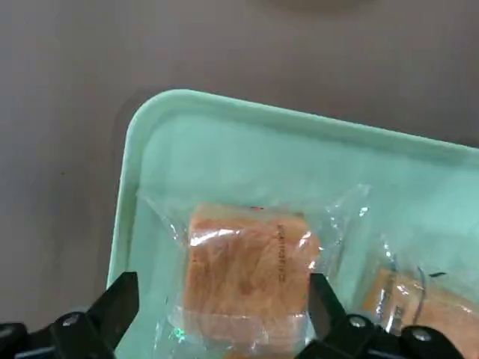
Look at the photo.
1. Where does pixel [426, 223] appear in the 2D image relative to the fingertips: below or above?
In the 2D image, pixel [426, 223] is above the fingertips.
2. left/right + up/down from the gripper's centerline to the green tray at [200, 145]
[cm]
1.8 cm to the left and 7.1 cm up, roughly.
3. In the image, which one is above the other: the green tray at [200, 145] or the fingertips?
In the image, the green tray at [200, 145] is above the fingertips.
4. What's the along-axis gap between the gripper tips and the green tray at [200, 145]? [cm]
Still 3.9 cm.
